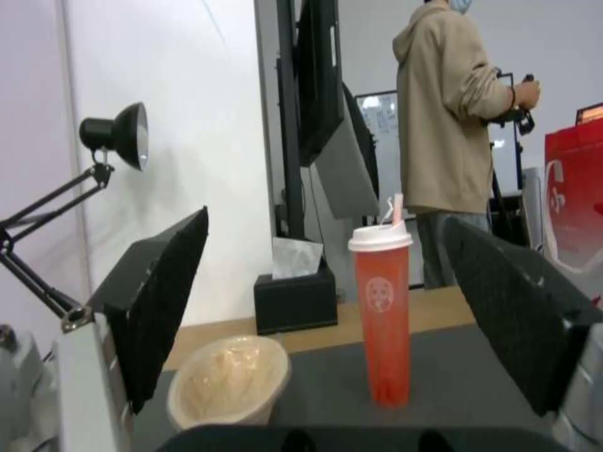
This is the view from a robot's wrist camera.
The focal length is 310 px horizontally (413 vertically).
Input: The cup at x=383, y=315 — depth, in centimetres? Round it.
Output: 41
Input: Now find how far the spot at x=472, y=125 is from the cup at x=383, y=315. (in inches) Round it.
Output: 43
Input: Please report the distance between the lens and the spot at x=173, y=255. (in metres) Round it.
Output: 0.10
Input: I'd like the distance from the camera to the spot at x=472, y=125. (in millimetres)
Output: 1232
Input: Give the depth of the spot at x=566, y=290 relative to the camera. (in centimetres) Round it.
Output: 8
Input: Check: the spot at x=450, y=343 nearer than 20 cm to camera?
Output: no
